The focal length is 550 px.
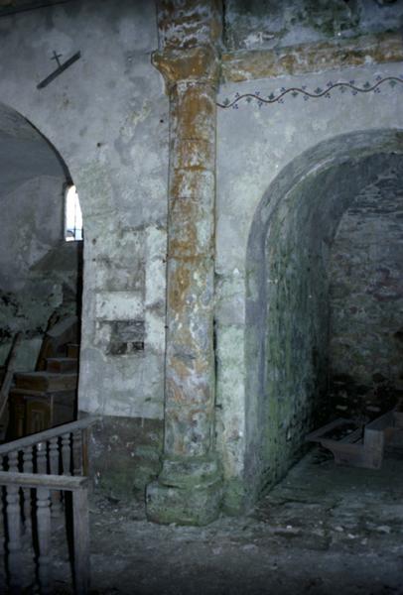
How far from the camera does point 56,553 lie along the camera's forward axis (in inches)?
147

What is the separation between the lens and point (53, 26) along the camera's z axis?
5.01 metres

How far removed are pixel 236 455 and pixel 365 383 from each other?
3755 mm

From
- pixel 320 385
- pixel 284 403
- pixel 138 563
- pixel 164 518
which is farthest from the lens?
pixel 320 385

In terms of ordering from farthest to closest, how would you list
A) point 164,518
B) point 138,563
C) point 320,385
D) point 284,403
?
point 320,385 > point 284,403 > point 164,518 > point 138,563

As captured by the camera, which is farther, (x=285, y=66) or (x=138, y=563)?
(x=285, y=66)

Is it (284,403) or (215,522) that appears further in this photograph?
(284,403)

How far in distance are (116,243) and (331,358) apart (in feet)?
13.6

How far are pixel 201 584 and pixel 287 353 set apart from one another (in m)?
2.71

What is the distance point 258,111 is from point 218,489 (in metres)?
3.02

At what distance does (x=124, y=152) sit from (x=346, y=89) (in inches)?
74.2

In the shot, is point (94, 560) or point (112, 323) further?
point (112, 323)

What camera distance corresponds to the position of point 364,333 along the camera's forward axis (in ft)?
25.0

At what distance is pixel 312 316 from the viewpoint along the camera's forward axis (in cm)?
675

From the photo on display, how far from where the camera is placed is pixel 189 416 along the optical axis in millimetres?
4301

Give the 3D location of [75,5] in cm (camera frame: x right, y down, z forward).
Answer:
(-112, -262, 493)

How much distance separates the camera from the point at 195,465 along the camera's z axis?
14.0 feet

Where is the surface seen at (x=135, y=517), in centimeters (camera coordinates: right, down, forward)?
(-52, 174, 437)

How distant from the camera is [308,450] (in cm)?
649

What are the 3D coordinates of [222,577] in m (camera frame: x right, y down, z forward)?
(0.13, 1.74, 3.43)

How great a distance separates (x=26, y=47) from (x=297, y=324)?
12.7 feet

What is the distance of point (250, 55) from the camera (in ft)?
14.5

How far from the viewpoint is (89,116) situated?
16.0 feet
